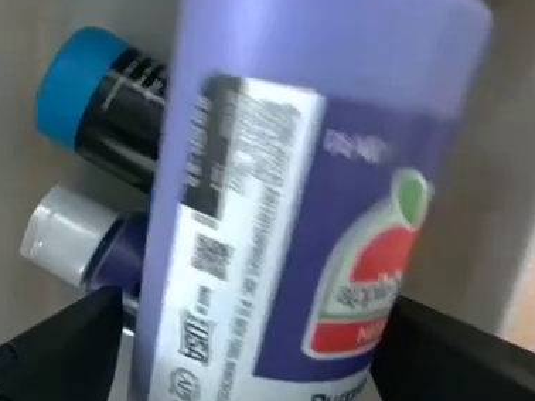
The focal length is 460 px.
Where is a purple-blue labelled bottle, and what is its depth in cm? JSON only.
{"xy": [330, 50], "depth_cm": 5.7}
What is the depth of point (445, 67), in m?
0.06
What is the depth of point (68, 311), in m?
0.09
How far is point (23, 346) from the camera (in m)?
0.07
